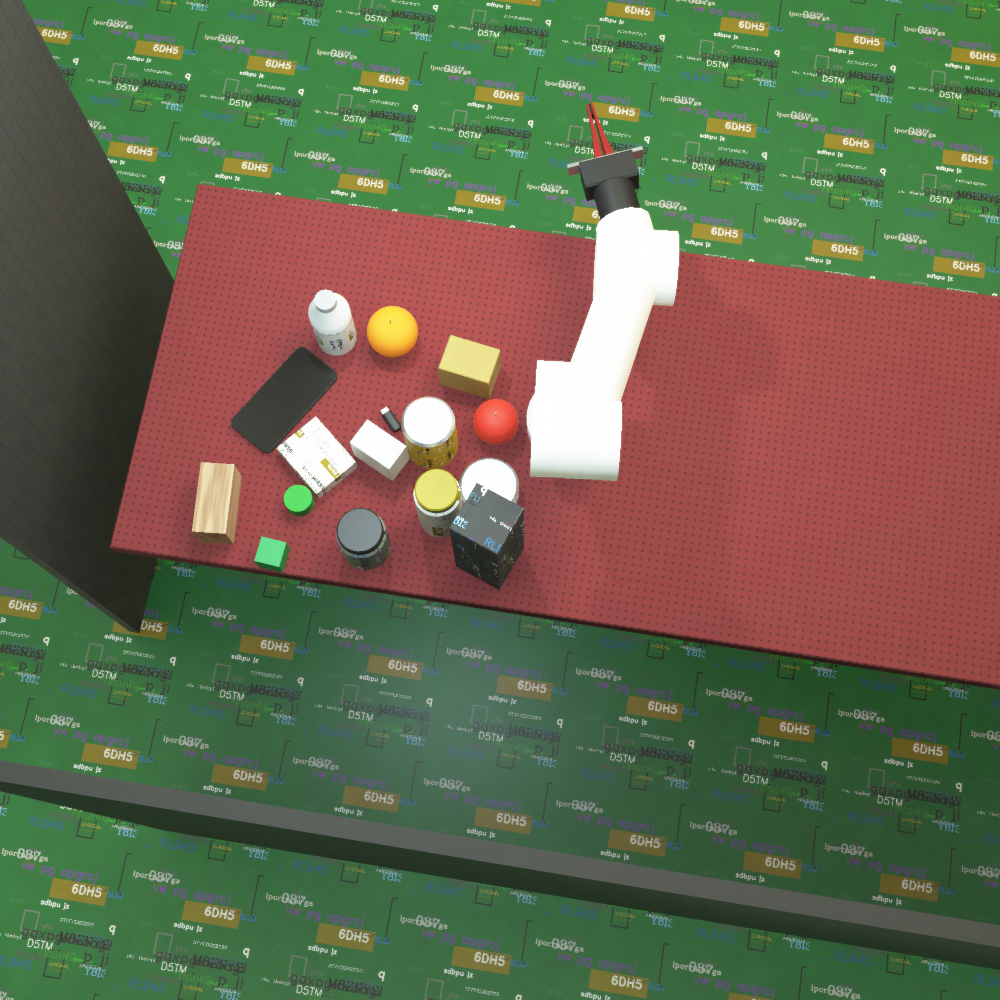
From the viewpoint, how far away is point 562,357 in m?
2.12

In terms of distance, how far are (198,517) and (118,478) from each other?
0.54 metres

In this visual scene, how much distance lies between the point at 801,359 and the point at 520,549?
0.51m

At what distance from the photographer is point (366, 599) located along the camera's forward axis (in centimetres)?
275.5

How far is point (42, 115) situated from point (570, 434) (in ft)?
2.77

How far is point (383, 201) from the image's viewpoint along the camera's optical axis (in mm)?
2988

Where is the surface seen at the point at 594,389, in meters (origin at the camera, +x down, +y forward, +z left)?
(-0.138, 1.808, -0.118)

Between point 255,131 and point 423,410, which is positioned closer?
point 423,410

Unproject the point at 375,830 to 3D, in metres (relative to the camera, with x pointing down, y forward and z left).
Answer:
(0.323, 1.413, 0.122)

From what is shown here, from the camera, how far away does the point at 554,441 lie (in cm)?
176.4

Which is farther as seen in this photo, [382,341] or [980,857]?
[980,857]

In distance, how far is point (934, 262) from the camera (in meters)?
2.93

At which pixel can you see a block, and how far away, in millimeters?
(272, 554), 2008 millimeters

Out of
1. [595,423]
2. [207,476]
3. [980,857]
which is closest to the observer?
[595,423]

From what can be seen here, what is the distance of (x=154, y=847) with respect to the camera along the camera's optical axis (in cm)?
263.2

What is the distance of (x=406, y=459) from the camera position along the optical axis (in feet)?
6.79

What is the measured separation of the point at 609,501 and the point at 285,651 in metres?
0.92

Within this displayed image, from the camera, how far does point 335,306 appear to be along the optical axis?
2.01 meters
